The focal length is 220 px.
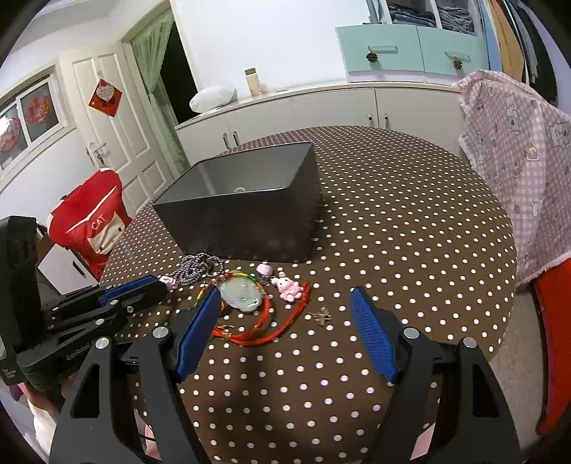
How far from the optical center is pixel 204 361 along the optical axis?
0.127m

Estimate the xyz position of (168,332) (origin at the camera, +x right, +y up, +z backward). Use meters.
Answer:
(-0.045, -0.038, -0.070)

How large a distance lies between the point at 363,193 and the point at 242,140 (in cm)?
101.7

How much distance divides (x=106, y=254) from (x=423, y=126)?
151.7cm

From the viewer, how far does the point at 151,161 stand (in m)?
1.826

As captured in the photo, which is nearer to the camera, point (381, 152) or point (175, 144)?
point (381, 152)

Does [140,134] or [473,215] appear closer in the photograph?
[473,215]

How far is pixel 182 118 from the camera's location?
2071mm

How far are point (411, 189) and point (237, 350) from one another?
228 mm

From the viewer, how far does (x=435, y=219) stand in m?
0.169

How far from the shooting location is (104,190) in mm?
756

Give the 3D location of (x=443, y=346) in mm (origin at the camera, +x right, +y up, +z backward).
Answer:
(63, -45, -62)

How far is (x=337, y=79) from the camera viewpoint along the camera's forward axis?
1.088m

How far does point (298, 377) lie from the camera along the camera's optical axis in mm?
109

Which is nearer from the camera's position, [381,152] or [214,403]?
[214,403]

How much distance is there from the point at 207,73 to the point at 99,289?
173.8cm

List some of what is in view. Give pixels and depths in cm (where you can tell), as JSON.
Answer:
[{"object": "pink bunny charm", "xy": [289, 287], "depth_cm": 15.5}, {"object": "pale jade pendant", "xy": [240, 294], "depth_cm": 15.6}, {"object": "open box", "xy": [246, 217], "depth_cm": 15.8}, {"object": "red-covered chair", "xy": [89, 221]}]

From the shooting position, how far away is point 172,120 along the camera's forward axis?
2.078 metres
